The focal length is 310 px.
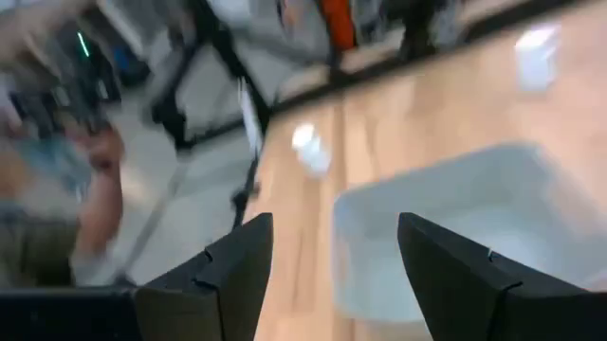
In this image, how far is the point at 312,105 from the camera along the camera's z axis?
0.628 m

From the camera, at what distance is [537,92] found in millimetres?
398

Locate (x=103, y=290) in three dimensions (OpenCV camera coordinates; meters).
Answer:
(-0.023, 0.013, 0.035)

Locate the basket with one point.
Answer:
(455,227)

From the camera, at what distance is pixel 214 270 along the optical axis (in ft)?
0.212

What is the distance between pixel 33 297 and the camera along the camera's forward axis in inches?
1.37

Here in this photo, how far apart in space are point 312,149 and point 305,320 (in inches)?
9.78

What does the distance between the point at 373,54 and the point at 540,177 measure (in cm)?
43.1

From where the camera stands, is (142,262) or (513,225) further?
(142,262)

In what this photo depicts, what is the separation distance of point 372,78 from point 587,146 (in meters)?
0.362

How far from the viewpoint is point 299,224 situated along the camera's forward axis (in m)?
0.420

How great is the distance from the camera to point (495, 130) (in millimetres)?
386

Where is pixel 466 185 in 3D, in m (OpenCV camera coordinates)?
(0.174, 0.014, 0.329)

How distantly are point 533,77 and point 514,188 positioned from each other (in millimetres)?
201

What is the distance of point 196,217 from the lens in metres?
1.784

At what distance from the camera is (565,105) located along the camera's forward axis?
36.5 centimetres

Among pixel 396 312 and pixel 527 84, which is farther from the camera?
pixel 527 84

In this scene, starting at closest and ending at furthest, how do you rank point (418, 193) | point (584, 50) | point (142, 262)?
point (418, 193) < point (584, 50) < point (142, 262)
